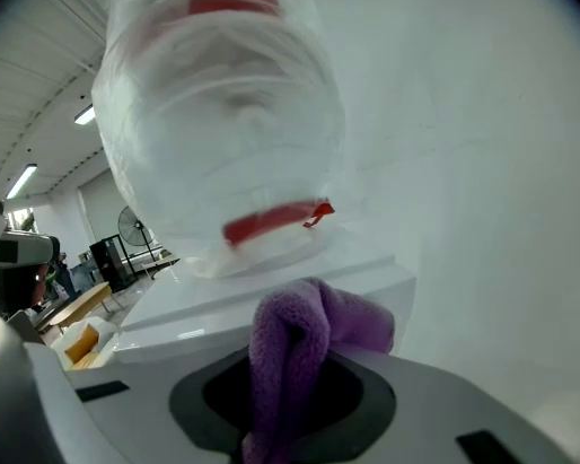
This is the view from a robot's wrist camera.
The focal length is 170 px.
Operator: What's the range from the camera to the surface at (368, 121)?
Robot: 0.444 metres
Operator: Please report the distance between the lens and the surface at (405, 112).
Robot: 0.313 metres
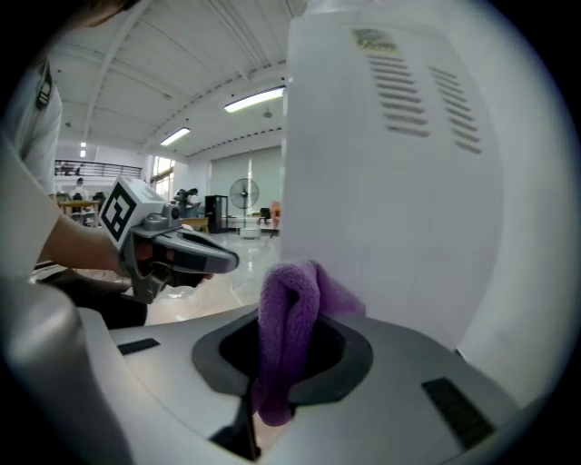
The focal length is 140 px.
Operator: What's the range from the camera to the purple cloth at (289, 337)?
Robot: 0.067 metres
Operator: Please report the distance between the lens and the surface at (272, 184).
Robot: 3.693 metres
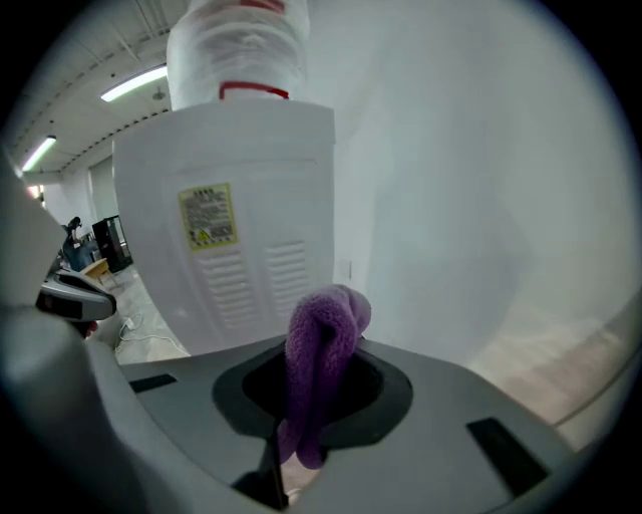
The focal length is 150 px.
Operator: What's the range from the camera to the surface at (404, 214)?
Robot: 0.375 metres
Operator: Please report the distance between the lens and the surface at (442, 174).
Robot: 0.249 metres
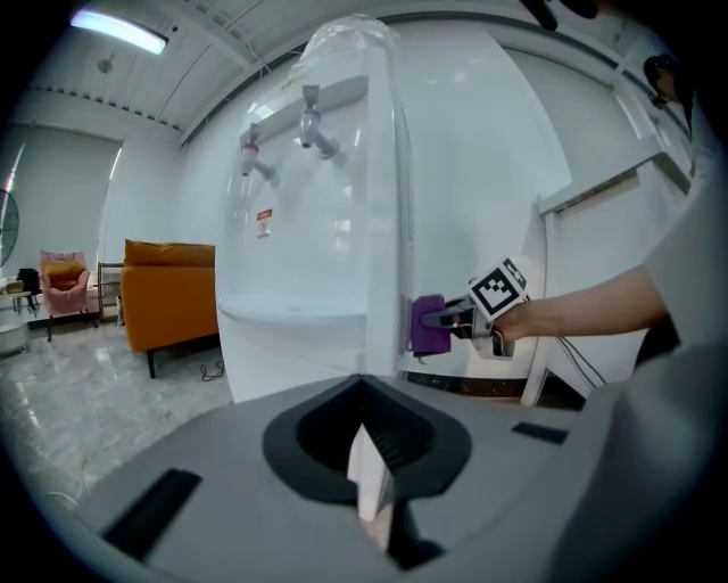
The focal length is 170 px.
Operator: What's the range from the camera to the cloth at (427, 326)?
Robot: 0.333 metres
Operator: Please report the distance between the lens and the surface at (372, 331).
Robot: 0.150 metres
